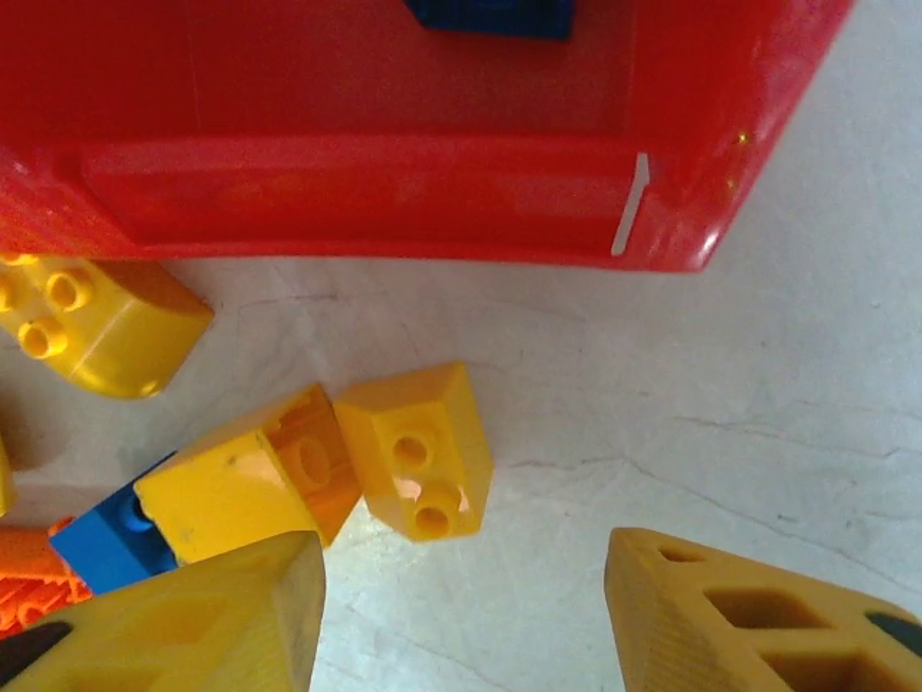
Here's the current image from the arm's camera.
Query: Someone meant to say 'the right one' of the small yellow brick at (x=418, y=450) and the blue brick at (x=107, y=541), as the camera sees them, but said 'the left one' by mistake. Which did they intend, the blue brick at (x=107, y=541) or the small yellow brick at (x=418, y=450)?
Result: The small yellow brick.
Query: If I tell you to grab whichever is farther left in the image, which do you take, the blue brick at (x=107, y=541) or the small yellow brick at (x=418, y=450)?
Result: The blue brick.
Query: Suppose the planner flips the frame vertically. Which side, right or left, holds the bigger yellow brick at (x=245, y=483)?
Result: Left.
